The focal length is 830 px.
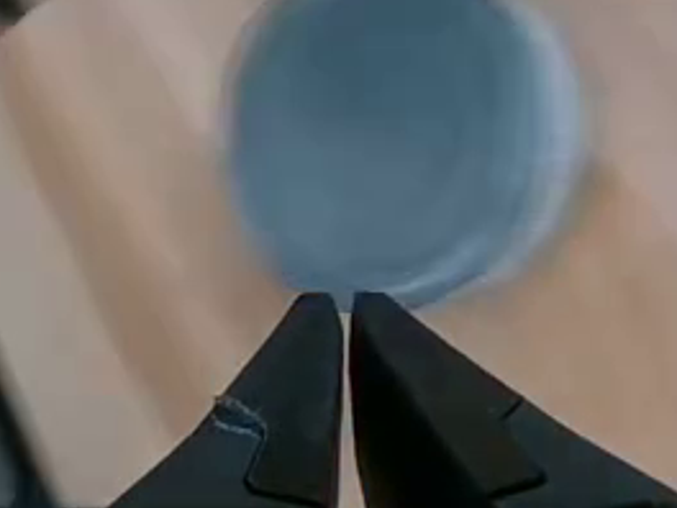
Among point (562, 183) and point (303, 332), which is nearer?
point (303, 332)

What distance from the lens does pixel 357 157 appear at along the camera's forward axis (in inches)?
7.57

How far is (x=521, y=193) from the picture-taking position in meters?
0.174

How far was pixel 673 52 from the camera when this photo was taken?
18.4cm

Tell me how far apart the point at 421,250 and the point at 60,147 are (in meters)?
0.172

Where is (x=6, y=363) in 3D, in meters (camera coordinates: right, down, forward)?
(-0.131, 0.043, 0.324)

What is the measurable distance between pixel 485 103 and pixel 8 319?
0.224 meters

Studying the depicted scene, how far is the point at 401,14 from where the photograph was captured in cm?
18.6

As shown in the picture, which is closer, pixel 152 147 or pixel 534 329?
pixel 534 329

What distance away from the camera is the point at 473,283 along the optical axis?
0.189m

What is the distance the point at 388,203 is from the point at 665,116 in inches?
2.49

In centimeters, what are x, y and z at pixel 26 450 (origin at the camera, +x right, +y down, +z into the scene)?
(-11.9, 7.5, 31.7)

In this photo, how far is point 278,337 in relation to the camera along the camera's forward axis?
9.2 centimetres

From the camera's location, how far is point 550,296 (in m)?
0.202

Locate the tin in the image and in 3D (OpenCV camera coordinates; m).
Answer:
[403, 124], at (0.014, -0.029, 0.186)

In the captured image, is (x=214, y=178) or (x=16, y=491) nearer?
(x=214, y=178)

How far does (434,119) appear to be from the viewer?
18.2 centimetres

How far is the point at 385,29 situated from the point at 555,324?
3.13 inches
